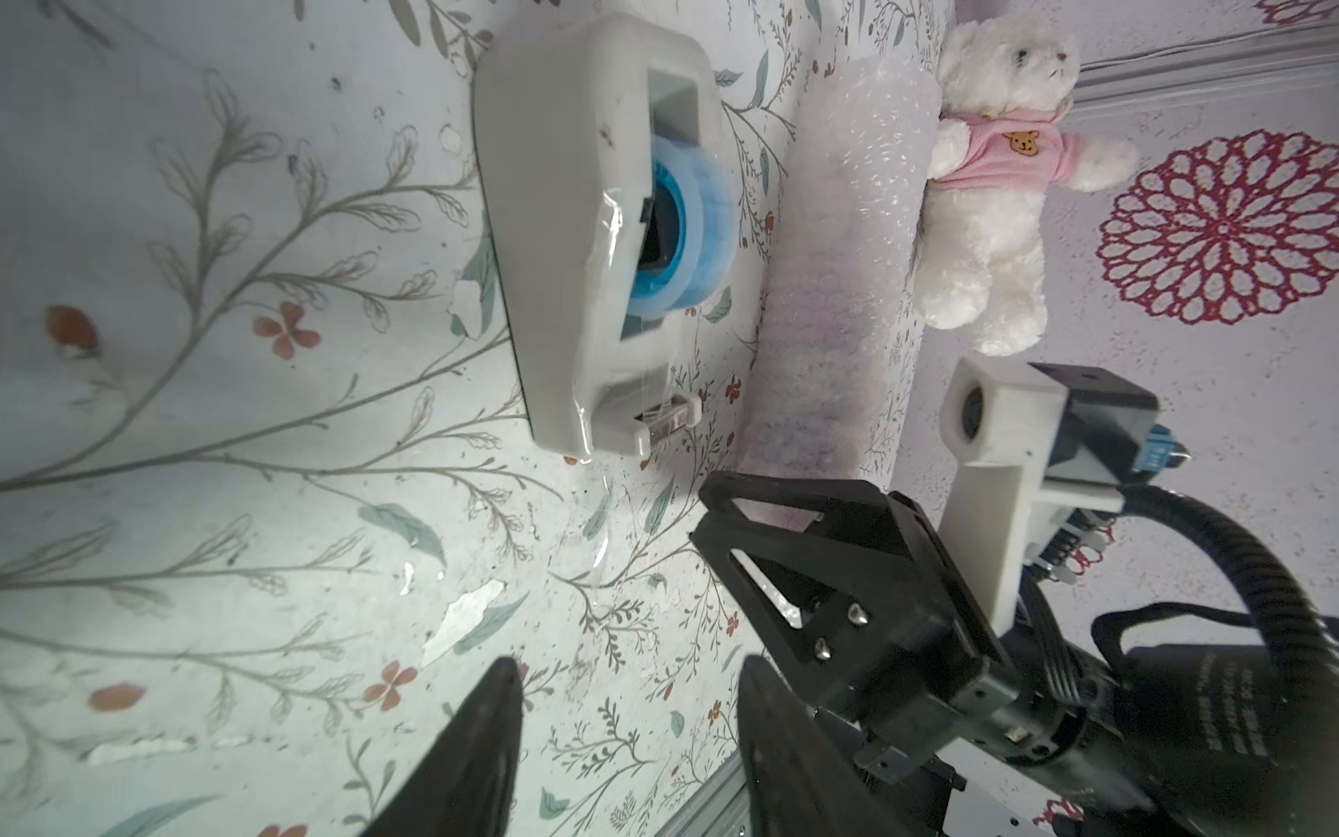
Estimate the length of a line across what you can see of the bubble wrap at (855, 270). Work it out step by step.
True size ≈ 7.5 cm
Opposite edges: (773, 256), (908, 279)
Size in pixels = √((908 − 773)² + (279 − 256)²) = 137 px
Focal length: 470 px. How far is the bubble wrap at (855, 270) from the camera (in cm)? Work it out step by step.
Depth = focal length × true size / size in pixels = 470 × 7.5 / 137 = 25.7 cm
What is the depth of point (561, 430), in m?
0.151
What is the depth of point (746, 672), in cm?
9.0
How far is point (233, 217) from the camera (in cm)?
9.3
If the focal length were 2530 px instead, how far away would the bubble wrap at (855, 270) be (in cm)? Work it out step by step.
Depth = focal length × true size / size in pixels = 2530 × 7.5 / 137 = 138.5 cm
